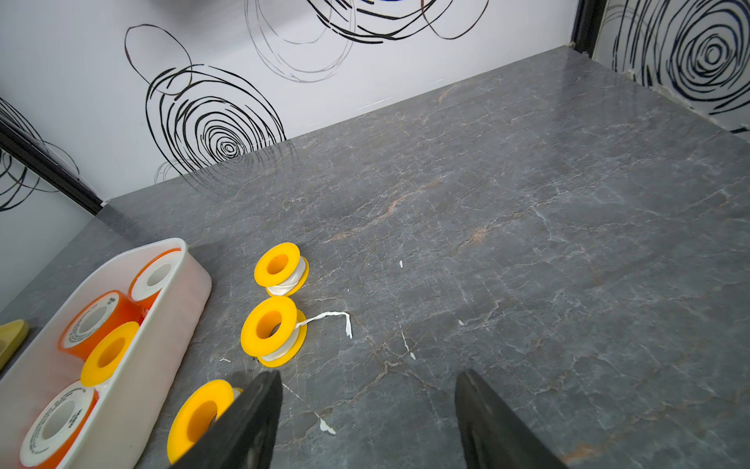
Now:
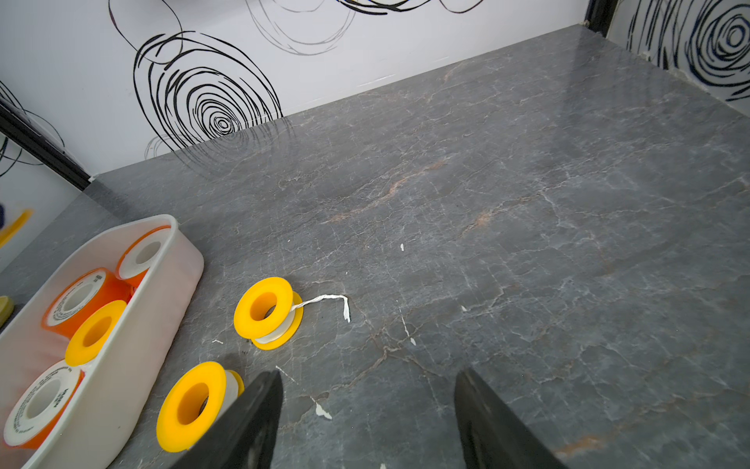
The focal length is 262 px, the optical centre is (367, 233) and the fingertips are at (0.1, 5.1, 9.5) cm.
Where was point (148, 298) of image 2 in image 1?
[159, 319]
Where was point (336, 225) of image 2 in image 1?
[337, 244]
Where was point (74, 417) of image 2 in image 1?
[90, 437]
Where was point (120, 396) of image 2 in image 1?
[132, 415]
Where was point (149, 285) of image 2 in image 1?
[160, 307]
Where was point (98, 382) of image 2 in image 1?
[112, 402]
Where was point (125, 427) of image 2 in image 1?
[137, 446]
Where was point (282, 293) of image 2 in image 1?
[286, 311]
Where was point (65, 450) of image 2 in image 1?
[80, 467]
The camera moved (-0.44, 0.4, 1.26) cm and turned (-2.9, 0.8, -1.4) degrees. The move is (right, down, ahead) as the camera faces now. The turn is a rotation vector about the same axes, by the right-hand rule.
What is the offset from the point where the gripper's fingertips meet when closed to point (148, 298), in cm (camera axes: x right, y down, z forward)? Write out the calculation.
Match in image 1: (159, 319)
Lens distortion: small
Without the rotation = (159, 319) rotated by (2.9, -0.8, 1.4) degrees = (154, 300)
Parallax in x = 154 - 148 = 6 px, too small to triangulate
Depth by eye ≈ 24.7 cm
Right of the camera ≈ -20.6 cm
Down from the camera ≈ 5.6 cm
From the fingertips = (right, down, depth) - fingertips = (-20.6, 5.6, 24.7) - (0.1, 5.1, 9.5) = (-20.7, 0.5, 15.2) cm
Would the fingertips close on that exact spot? no
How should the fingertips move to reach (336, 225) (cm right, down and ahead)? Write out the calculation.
Match in image 1: (337, 244)
Lens distortion: small
Without the rotation = (337, 244) rotated by (2.9, -0.8, 1.4) degrees = (333, 230)
Parallax in y = 230 - 225 = 5 px, too small to triangulate
Depth by eye ≈ 31.6 cm
Right of the camera = (x - centre x) * depth / focal length = (336 - 367) * 31.6 / 262 = -3.7 cm
Down from the camera = (y - centre y) * depth / focal length = (225 - 233) * 31.6 / 262 = -1.0 cm
From the fingertips = (right, down, depth) - fingertips = (-3.7, -1.0, 31.6) - (0.1, 5.1, 9.5) = (-3.8, -6.1, 22.1) cm
Would the fingertips close on that exact spot? no
